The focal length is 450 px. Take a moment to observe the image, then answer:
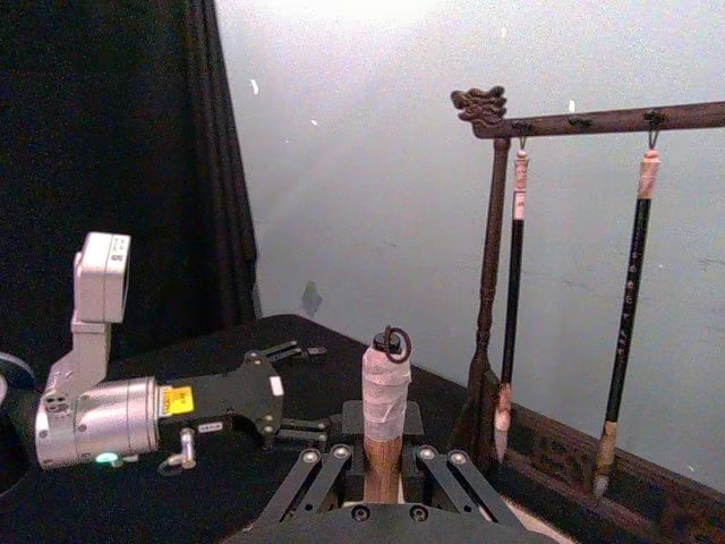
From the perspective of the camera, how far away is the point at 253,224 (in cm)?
98.3

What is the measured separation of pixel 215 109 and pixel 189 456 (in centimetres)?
78.7

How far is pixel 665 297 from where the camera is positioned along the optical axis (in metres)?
0.421

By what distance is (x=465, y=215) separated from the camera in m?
0.571

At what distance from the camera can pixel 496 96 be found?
1.117 ft

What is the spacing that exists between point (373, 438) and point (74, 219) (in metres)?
0.874

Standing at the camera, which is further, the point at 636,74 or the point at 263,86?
the point at 263,86

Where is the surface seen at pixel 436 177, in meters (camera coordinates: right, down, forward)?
(0.101, -0.126, 0.590)

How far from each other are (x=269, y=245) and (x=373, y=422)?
853 mm

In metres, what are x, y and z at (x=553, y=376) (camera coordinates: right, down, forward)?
(0.229, 0.124, 0.526)

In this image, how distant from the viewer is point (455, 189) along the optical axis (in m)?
0.572

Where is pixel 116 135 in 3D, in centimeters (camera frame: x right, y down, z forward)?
(-46.3, -26.1, 84.1)

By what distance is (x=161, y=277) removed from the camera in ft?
3.053

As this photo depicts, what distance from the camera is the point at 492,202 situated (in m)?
0.356

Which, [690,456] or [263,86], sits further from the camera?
[263,86]

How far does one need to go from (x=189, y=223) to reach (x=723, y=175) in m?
0.890

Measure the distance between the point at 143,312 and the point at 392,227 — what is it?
1.880 feet

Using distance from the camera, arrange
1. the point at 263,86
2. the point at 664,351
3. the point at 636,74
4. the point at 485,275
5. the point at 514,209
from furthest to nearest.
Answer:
1. the point at 263,86
2. the point at 664,351
3. the point at 636,74
4. the point at 485,275
5. the point at 514,209

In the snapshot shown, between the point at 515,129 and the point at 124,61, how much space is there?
0.812 m

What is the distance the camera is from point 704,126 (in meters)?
0.248

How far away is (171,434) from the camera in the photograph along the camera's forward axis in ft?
1.111

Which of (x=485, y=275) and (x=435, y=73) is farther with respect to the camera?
(x=435, y=73)

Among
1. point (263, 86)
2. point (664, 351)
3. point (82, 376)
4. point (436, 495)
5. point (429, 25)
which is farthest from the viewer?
point (263, 86)
